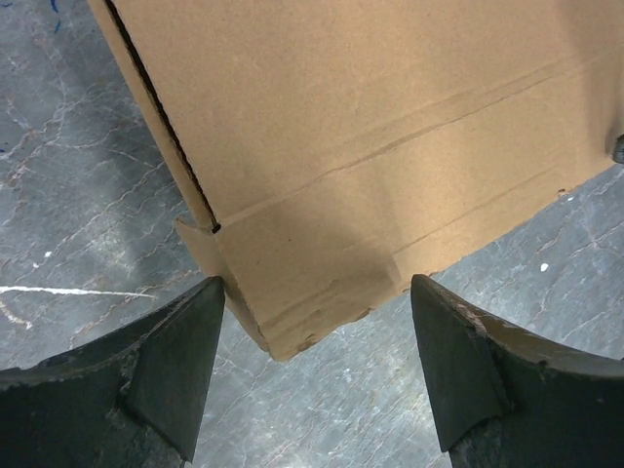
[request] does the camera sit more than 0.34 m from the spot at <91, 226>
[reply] no
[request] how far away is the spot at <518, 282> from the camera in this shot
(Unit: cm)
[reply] 28.4 cm
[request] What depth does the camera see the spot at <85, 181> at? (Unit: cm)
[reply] 16.9 cm
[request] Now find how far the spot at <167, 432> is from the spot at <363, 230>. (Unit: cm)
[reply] 9.0 cm
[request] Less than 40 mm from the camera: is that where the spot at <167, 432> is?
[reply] no
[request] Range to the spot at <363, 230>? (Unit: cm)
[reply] 14.5 cm
